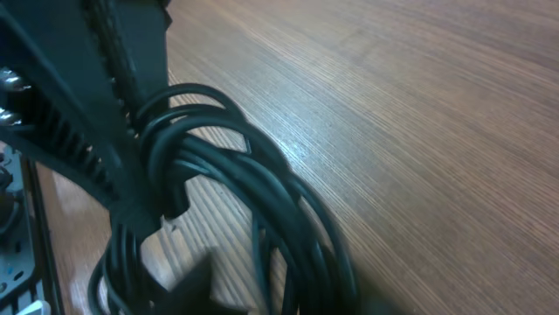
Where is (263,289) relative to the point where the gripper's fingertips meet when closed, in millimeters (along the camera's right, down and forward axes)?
(-11, 75, 139)

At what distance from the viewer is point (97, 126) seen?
80 mm

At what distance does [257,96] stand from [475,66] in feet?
0.78

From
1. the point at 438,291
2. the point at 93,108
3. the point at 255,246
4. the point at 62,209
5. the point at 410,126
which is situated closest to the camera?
the point at 93,108

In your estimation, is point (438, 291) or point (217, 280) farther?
point (438, 291)

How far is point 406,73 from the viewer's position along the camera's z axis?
1.014 feet

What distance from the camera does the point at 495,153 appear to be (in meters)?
0.24

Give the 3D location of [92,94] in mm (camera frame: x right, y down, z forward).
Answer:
(-52, -18, 79)

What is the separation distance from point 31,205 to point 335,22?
1.466 ft

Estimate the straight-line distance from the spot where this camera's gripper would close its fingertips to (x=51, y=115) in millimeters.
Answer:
95

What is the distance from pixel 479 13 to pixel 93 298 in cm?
51.3

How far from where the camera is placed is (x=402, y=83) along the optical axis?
0.30 metres

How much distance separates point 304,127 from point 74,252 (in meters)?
0.28

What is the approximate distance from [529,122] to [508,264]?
0.13 metres

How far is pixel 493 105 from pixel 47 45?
0.33 m

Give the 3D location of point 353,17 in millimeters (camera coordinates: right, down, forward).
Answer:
(103, -188, 379)

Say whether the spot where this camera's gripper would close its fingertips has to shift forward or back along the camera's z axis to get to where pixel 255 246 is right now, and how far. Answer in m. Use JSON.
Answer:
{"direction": "forward", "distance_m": 0.159}

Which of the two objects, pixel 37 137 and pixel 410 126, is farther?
pixel 410 126

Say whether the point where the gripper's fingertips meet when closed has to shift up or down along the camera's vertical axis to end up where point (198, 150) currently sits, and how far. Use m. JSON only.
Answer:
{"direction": "up", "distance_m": 0.037}

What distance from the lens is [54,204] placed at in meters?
0.35

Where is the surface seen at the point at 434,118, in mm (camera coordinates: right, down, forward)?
(153, -37, 272)

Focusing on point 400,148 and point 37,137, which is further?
point 400,148

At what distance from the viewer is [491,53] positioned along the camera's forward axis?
0.960 ft

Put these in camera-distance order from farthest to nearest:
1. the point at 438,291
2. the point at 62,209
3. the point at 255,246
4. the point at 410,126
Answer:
the point at 62,209, the point at 410,126, the point at 255,246, the point at 438,291

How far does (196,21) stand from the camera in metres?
0.48

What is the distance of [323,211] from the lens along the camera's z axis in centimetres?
25.4

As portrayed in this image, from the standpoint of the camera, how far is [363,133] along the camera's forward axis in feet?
0.93
